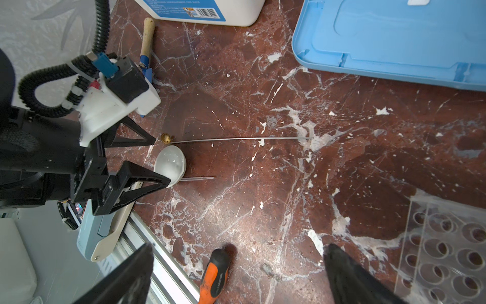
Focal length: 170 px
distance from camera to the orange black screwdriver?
214mm
